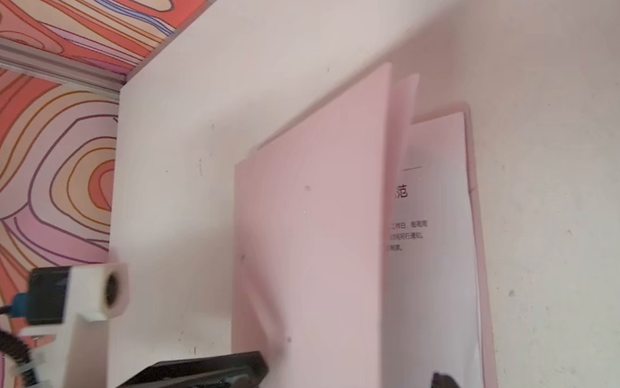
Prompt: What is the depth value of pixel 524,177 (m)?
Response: Estimated at 0.21 m.

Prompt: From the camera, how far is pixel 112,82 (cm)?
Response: About 78 cm.

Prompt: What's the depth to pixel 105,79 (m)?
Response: It's 0.77 m away.

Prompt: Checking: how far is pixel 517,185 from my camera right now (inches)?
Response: Somewhere near 9 in.

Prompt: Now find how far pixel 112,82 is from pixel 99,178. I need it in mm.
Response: The distance is about 177 mm.

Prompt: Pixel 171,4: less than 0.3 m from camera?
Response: No.

